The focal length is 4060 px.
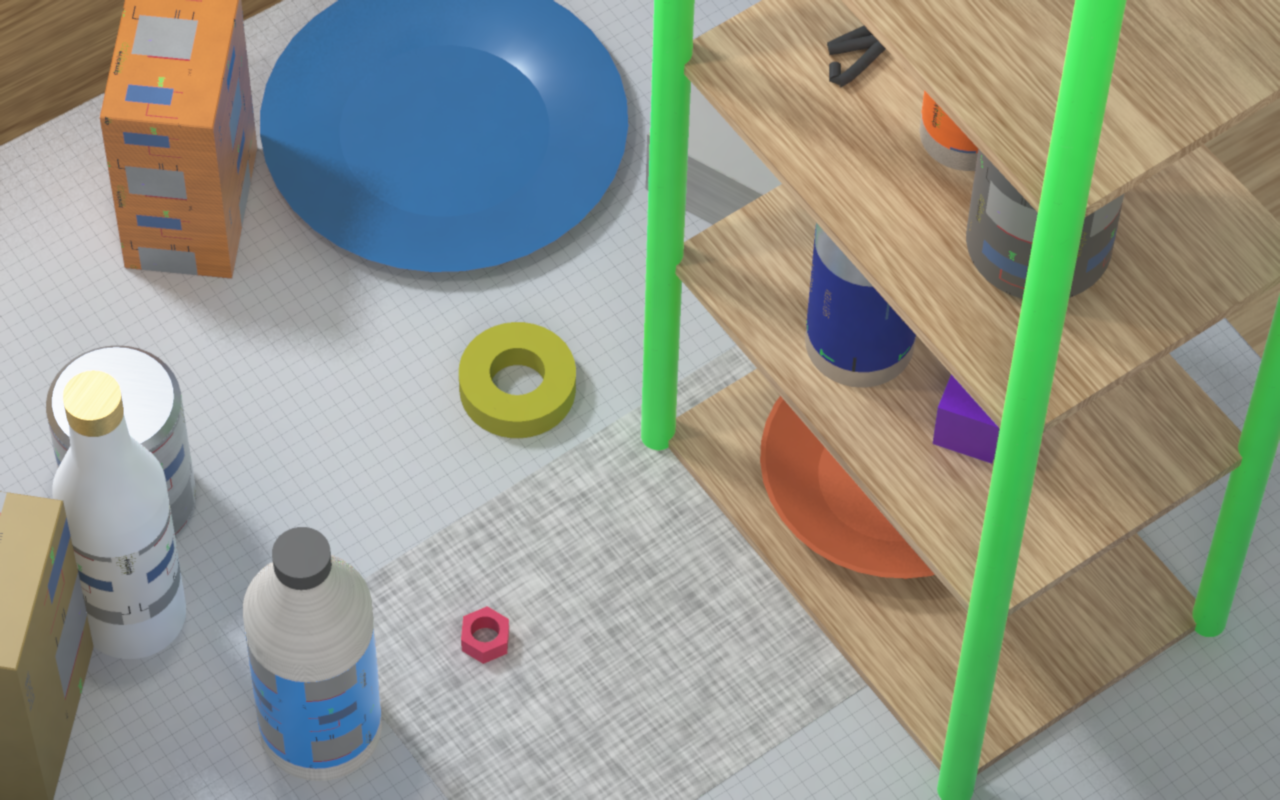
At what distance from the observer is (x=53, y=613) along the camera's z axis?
2.14m

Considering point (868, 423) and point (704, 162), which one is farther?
point (704, 162)

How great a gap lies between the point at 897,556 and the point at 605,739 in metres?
0.20

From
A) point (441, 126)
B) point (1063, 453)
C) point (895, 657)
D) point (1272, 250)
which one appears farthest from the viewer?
point (441, 126)

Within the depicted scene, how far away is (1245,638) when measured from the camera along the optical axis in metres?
2.28

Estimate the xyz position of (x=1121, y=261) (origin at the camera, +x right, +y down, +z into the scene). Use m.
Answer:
(0.233, -0.067, 1.964)

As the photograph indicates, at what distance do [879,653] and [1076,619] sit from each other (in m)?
0.11

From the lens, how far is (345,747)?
2196mm

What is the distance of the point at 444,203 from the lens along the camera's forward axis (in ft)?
7.94

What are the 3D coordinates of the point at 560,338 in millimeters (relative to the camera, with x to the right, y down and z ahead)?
(-46, -36, 2352)

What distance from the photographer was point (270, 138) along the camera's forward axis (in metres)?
2.43

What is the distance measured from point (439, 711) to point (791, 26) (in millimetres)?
456

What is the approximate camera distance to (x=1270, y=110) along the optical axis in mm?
3410

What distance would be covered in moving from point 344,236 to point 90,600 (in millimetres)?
301

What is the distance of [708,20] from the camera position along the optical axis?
2499 mm

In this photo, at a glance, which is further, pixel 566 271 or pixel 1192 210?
pixel 566 271

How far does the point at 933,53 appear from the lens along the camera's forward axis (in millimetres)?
1802
